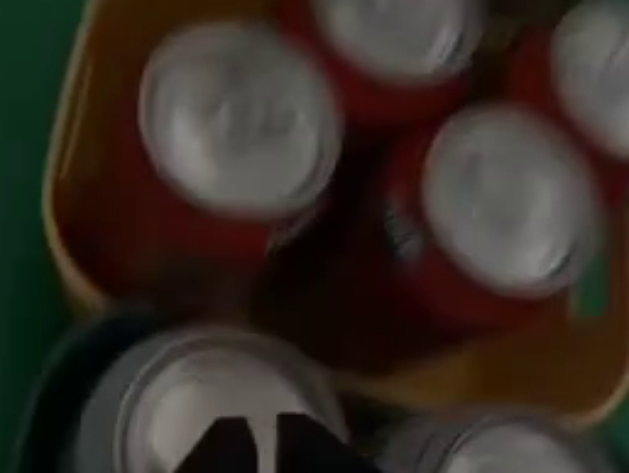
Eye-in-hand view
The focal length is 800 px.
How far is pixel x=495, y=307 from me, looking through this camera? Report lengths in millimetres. 215 millimeters.
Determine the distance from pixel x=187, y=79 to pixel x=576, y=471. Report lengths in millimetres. 134 millimeters.
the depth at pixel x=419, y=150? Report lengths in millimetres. 219 millimeters.
